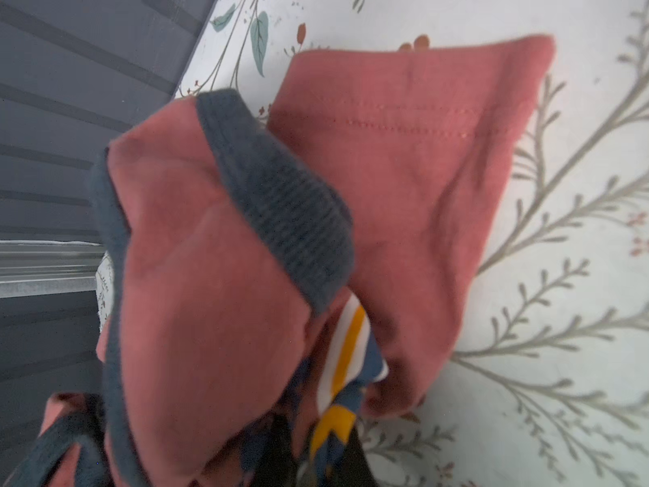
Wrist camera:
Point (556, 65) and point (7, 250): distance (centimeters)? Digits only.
48.0
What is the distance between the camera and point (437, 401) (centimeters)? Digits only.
9.0
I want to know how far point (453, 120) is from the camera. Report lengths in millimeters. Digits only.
84
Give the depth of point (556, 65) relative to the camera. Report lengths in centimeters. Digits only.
7.5
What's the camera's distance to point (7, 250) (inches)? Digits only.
11.6
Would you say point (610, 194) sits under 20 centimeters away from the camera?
yes
